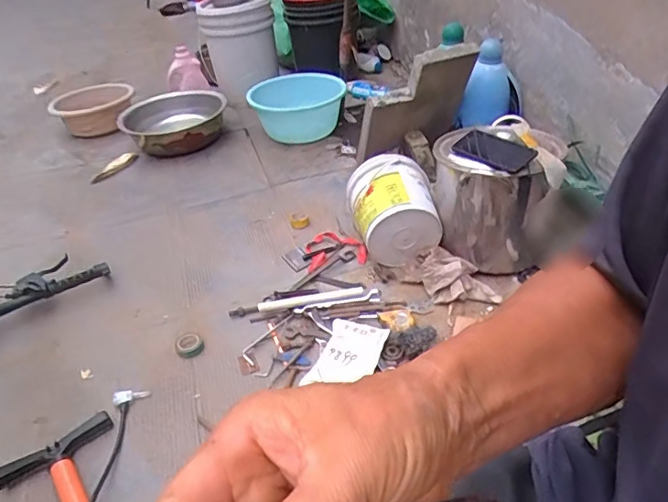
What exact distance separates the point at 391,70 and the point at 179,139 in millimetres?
950

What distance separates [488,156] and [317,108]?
2.748 ft

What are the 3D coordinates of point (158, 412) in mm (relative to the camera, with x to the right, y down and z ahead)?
(-325, 299, 941)

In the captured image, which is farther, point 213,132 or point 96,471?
point 213,132

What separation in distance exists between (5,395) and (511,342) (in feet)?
3.30

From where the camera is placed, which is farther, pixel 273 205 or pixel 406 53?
pixel 406 53

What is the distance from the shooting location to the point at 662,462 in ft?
0.80

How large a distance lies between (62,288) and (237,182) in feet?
2.00

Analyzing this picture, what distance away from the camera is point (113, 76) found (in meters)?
2.28

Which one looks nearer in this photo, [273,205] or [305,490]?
[305,490]

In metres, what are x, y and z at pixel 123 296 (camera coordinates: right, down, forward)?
(-0.487, 0.105, 1.178)

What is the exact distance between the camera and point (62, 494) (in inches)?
31.82

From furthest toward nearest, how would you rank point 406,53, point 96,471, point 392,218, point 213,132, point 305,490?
point 406,53 → point 213,132 → point 392,218 → point 96,471 → point 305,490

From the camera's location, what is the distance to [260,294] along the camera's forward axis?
3.955 ft

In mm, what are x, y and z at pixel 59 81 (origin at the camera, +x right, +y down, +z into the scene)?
(-1044, -646, 1935)

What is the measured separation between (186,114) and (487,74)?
1.11 m

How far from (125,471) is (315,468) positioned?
2.584 feet

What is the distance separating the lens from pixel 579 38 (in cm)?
116.5

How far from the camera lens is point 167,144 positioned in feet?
5.42

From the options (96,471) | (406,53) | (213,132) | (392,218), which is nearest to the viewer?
(96,471)

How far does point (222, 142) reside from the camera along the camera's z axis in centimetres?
180.8

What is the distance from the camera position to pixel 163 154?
1.70 metres

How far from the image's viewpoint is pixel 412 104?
1369 mm
